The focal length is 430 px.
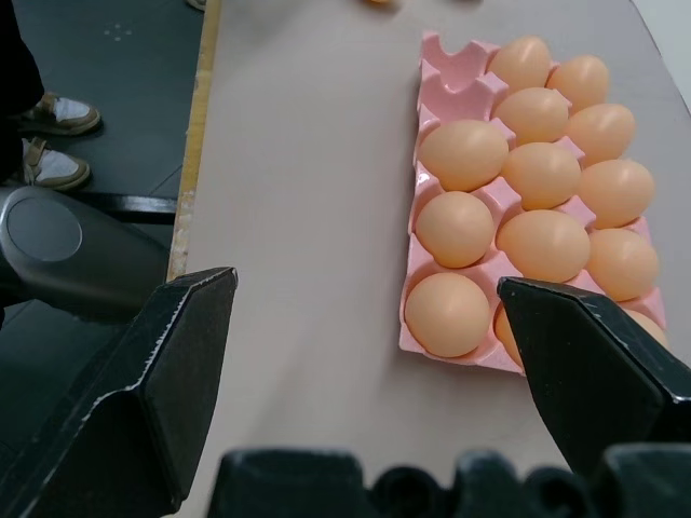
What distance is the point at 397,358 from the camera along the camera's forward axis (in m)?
0.21

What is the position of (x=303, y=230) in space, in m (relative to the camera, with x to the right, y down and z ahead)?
(-0.020, -0.015, 0.239)

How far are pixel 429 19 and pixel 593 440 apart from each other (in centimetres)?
35.9

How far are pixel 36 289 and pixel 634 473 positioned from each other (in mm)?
410

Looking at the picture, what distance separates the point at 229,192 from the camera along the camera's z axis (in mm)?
242

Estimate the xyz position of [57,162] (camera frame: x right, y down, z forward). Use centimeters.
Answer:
(-68.9, -23.2, 102.6)

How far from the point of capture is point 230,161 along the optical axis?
9.92 inches

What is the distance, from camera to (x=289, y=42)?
1.010 feet

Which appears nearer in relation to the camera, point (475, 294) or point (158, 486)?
point (158, 486)

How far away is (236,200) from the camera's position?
24.1cm

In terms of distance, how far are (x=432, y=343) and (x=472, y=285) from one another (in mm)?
33

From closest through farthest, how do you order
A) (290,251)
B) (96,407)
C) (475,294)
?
1. (96,407)
2. (475,294)
3. (290,251)

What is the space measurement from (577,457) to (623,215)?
0.21 m

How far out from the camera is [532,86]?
0.28 metres

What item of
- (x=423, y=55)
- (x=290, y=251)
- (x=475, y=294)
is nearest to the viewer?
(x=475, y=294)

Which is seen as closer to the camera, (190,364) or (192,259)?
(190,364)

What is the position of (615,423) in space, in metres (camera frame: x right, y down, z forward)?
(0.043, 0.026, 0.066)

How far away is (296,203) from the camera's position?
0.25 meters

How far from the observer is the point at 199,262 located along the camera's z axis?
219 mm

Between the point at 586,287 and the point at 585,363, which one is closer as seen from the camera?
the point at 585,363

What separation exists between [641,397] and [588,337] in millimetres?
12

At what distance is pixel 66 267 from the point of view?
35.5cm
